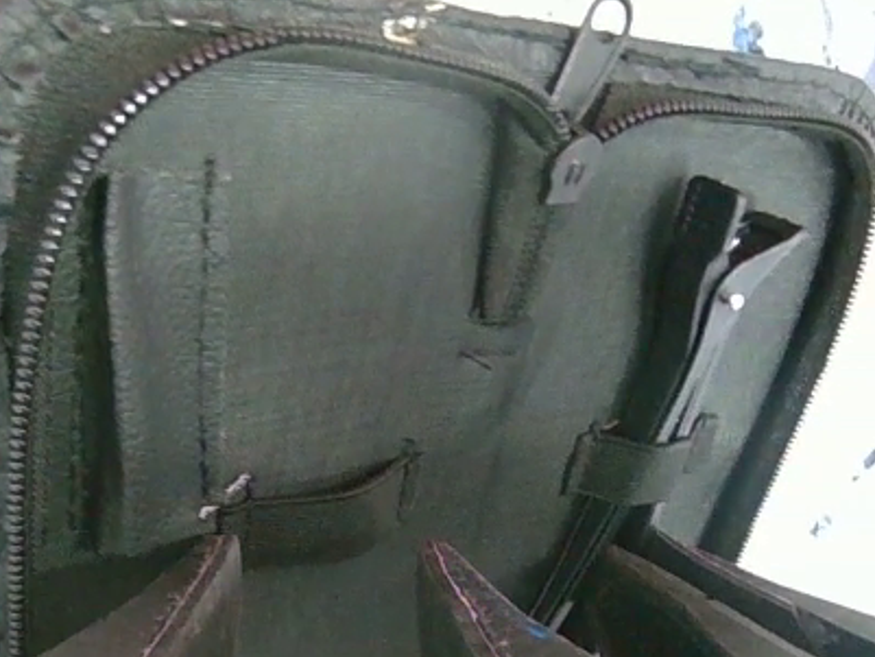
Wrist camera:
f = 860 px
Q: What's the along-axis gap between the gripper tips and the strap at (334, 524), in m? Leave out the unit.
A: 0.010
Q: What's the camera depth reading for the black pouch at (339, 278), in m? Leave out the unit.
A: 0.136
Q: Could you tell me how far to the left or right the black pouch is from the fingers, in m? Leave out the unit. Count left as positive.
A: -0.002
